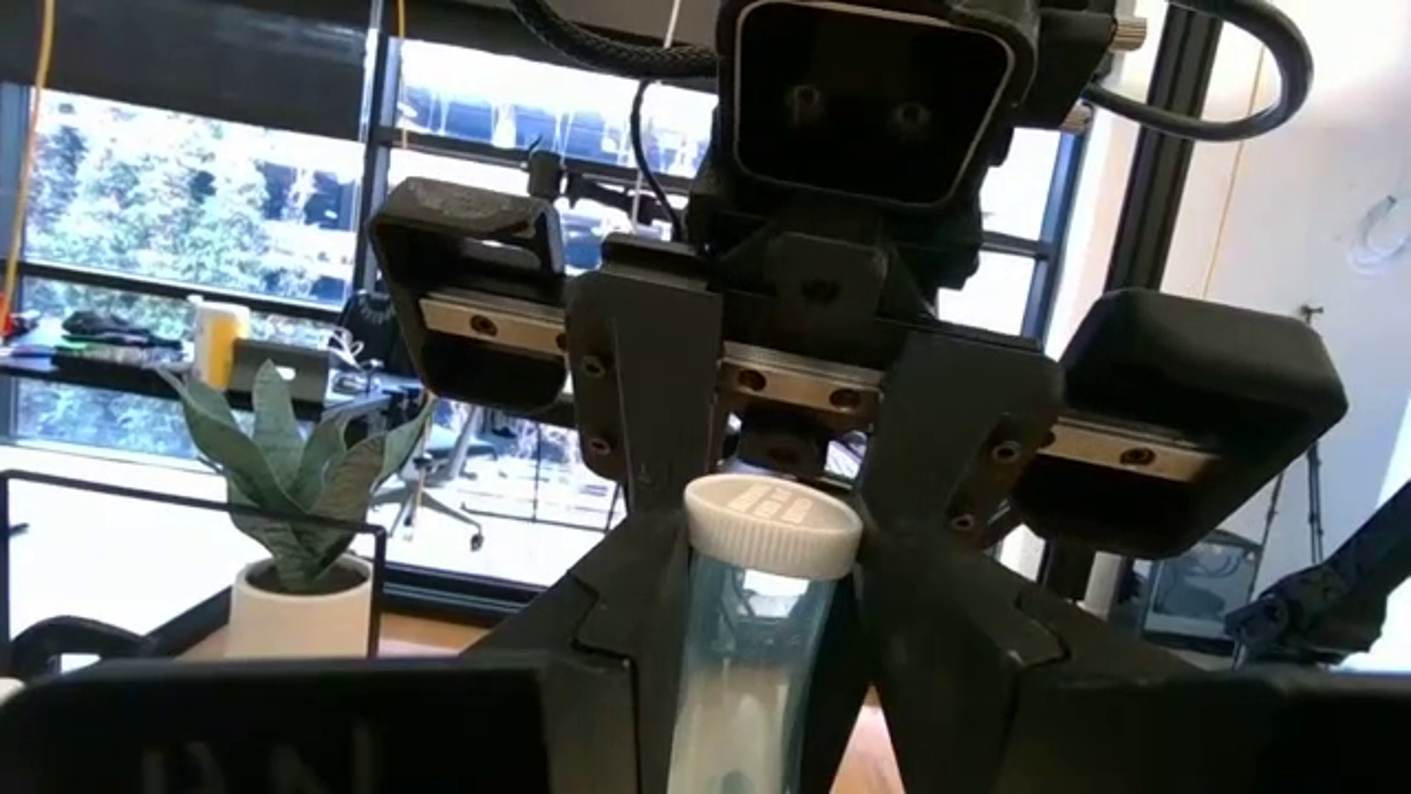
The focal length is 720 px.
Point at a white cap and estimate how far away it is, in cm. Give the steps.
Location: (772, 528)
Edge pixels: (687, 508), (858, 542)
Span in the image = √((858 − 687)² + (542 − 508)²) = 174 px
Real span ≈ 2.4 cm
Distance from the camera = focal length × real span / span in the image = 720 × 2.4 / 174 = 9.9 cm
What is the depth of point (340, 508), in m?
0.507
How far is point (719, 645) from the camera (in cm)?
9.5
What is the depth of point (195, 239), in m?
2.974
